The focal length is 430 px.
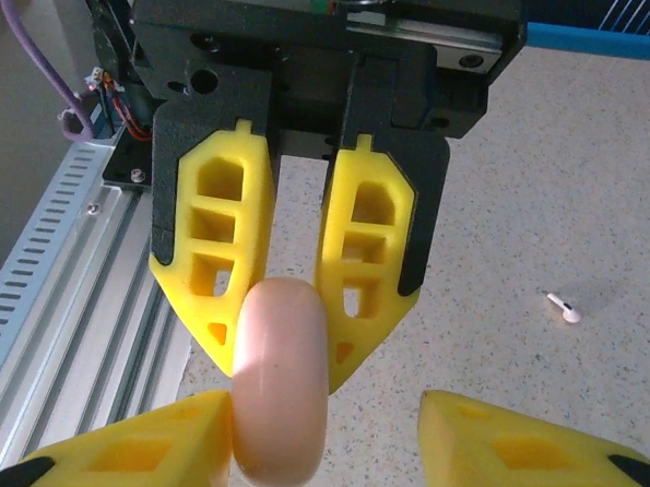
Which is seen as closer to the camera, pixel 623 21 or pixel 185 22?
pixel 185 22

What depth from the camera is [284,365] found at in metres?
0.082

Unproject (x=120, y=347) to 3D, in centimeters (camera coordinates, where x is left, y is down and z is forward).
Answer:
(15.7, 8.0, 32.4)

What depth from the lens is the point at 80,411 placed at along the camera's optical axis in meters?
0.297

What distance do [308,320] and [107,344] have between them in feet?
0.965

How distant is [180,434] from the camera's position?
7.0 centimetres

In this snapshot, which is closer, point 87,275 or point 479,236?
point 87,275

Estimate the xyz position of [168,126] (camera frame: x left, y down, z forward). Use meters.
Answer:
(0.036, -0.027, 0.099)

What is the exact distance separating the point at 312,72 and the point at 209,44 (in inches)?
1.00

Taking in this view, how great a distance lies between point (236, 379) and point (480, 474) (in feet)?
0.158

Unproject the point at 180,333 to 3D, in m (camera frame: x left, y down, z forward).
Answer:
(0.114, 0.071, 0.335)

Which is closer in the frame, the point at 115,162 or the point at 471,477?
the point at 471,477

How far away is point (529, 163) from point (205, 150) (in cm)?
45.6

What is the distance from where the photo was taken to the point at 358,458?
0.294m

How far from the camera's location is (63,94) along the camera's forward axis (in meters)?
0.303

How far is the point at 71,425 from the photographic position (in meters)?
0.291

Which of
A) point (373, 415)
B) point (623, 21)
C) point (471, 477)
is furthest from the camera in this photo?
point (623, 21)

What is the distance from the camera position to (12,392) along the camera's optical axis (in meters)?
0.298

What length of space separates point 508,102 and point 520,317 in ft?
0.967

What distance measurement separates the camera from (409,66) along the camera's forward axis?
0.100m

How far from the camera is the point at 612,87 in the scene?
1.853 feet

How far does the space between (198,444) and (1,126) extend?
1.692ft

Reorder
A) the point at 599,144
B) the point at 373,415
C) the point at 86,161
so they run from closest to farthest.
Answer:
the point at 373,415
the point at 86,161
the point at 599,144
